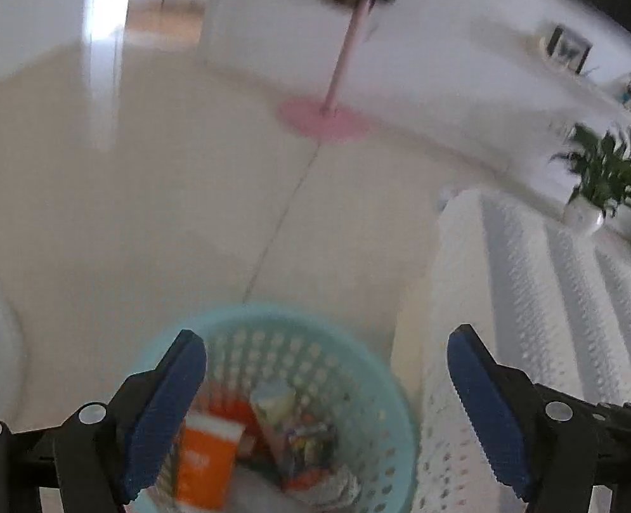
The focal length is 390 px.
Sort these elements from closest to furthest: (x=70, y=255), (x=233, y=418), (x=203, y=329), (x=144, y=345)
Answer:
(x=203, y=329)
(x=233, y=418)
(x=144, y=345)
(x=70, y=255)

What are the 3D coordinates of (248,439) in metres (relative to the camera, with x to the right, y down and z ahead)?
(-0.084, 0.230, 0.448)

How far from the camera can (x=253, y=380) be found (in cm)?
45.0

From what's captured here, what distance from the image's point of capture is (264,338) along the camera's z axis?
404mm

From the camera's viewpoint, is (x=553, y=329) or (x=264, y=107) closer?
(x=553, y=329)

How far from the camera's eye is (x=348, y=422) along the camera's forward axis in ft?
1.371

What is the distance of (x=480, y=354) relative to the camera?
3.60 inches

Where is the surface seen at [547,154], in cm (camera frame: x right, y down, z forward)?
(108.9, -46.7, 155.7)

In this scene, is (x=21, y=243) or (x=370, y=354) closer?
(x=370, y=354)

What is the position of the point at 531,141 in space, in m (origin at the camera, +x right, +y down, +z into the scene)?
(0.990, -0.517, 1.544)

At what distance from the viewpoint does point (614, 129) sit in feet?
4.415

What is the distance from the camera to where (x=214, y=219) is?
3.105ft

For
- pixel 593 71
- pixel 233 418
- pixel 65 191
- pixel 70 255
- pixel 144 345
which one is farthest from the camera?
pixel 593 71

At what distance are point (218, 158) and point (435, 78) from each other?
3.252 feet

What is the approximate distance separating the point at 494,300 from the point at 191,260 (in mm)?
646

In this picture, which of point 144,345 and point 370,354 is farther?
point 144,345

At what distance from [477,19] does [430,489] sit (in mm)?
1630

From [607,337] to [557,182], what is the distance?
1.536 meters

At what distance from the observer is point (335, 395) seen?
16.71 inches

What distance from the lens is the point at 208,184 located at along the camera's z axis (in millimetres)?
1037

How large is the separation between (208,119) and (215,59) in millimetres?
562

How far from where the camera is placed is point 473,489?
0.235m

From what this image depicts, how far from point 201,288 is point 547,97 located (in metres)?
1.584
